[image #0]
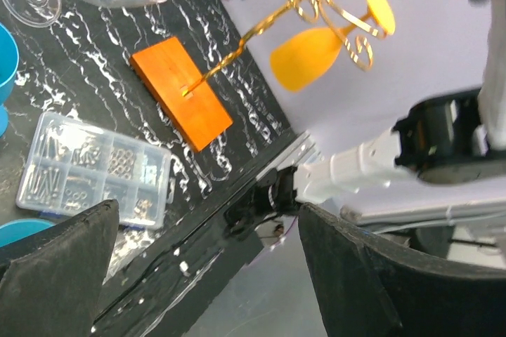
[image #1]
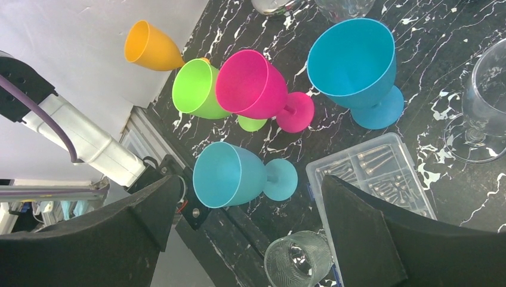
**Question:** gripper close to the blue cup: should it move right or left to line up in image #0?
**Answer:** left

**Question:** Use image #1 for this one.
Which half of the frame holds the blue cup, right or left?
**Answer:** right

